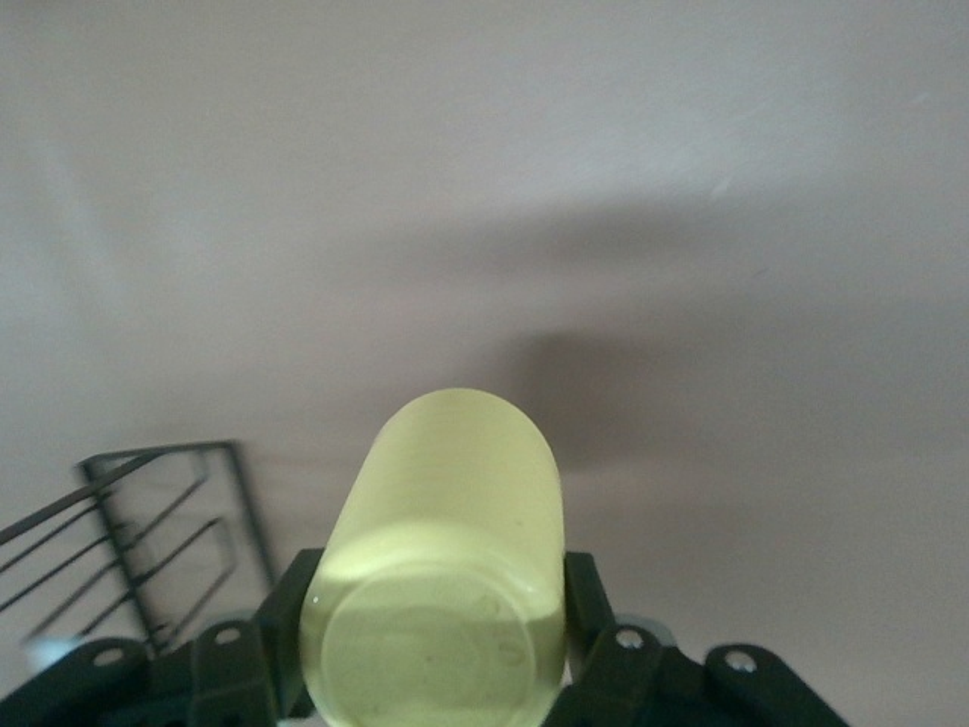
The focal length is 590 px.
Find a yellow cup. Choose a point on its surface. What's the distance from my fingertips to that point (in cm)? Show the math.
Where the fingertips would meet: at (449, 579), depth ≈ 16.4 cm
Yellow cup: at (432, 621), depth ≈ 12.1 cm
Ahead = object depth − fingertip depth = 12.1 − 16.4 = -4.3 cm
Right of the fingertips ≈ -0.1 cm
Down from the fingertips ≈ -0.7 cm
Distance = √(ahead² + right² + down²) = √((-4.3)² + (-0.1)² + (-0.7)²) = 4.4 cm
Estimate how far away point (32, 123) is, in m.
0.36
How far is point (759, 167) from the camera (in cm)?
28.8
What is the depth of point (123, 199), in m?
0.36
